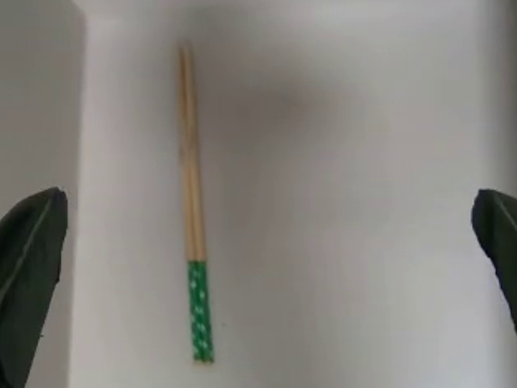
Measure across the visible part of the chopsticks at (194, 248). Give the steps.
Actual span ~ 23.5 cm
Edges: (181, 47), (203, 363)
Apparent span = sqrt((203 - 181)**2 + (363 - 47)**2) = 317 px
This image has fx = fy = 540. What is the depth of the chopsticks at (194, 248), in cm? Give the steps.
Distance from the camera = focal length * actual span / apparent span = 540 * 23.5 / 317 = 40.0 cm
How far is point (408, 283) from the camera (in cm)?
38.0
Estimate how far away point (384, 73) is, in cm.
38.9
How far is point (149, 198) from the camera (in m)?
0.415
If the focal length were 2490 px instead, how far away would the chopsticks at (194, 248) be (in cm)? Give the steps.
Distance from the camera = focal length * actual span / apparent span = 2490 * 23.5 / 317 = 184.6 cm
